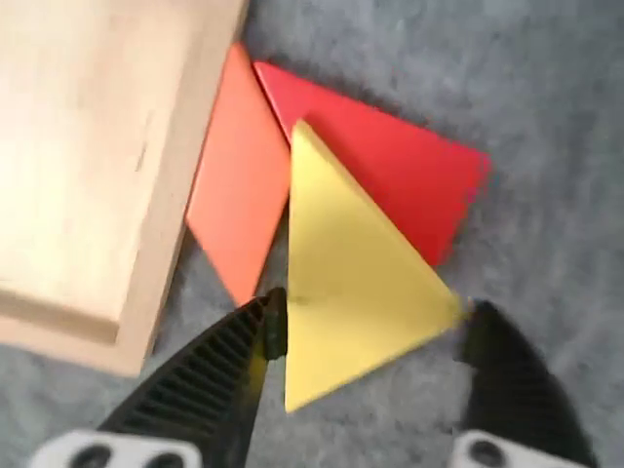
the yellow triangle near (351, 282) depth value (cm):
12.6
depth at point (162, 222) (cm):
13.0
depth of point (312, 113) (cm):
12.0
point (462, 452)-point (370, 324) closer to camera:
point (462, 452)
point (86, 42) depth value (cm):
12.0
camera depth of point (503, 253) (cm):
14.5
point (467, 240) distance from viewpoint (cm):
14.4
